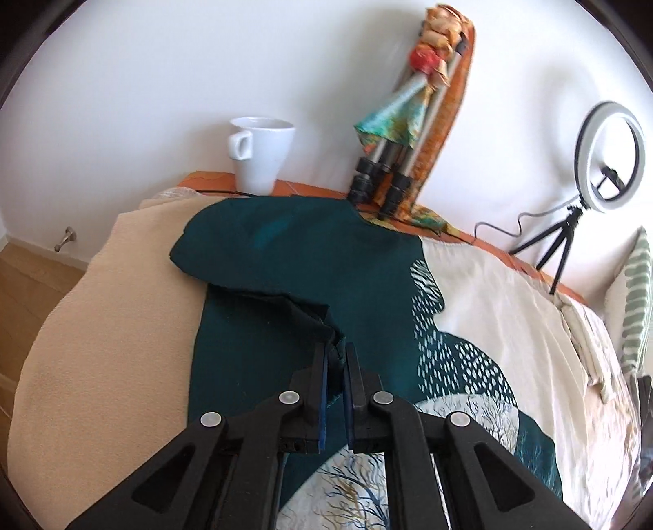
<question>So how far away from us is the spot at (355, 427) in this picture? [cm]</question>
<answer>7.0 cm</answer>
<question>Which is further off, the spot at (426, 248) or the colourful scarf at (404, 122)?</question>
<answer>the spot at (426, 248)</answer>
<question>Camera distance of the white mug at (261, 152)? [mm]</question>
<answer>239 mm</answer>
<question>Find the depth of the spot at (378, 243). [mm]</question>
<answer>262 mm</answer>
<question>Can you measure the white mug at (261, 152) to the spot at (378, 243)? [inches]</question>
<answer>6.4 in</answer>
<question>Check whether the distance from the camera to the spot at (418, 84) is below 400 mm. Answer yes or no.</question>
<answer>yes</answer>
